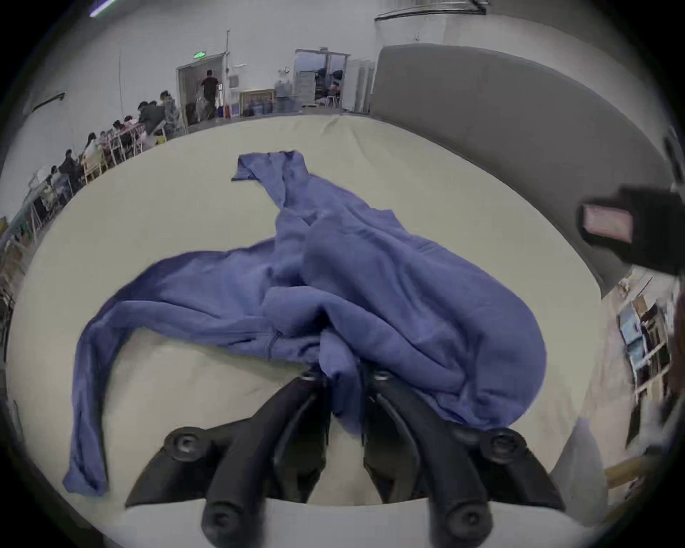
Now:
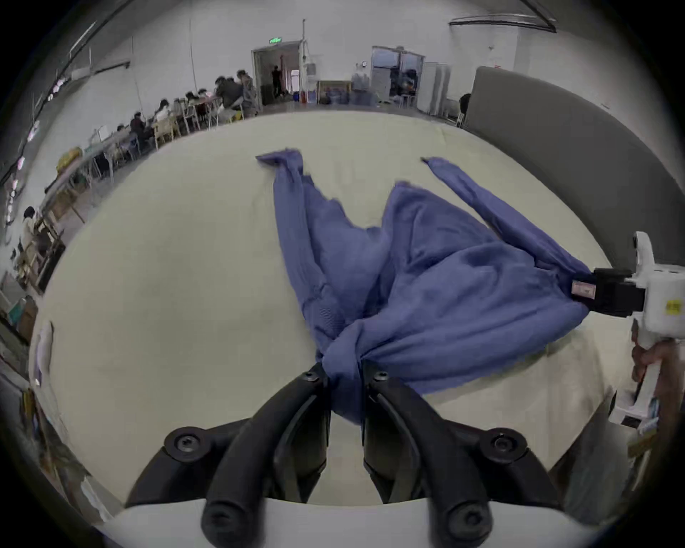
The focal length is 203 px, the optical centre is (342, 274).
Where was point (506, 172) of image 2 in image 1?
[401, 151]
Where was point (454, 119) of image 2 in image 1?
[380, 114]
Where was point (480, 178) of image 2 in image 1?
[344, 166]
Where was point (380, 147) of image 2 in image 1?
[222, 163]
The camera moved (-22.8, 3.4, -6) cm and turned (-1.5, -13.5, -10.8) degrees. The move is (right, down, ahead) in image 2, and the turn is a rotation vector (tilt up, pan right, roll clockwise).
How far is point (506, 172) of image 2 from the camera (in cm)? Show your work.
Match in image 1: (401, 151)
Lens distortion: too large to triangulate
Estimated depth: about 50.5 cm
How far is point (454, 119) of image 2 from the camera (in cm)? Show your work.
Match in image 1: (380, 114)
Lens distortion: too large to triangulate
Estimated depth: about 450.4 cm
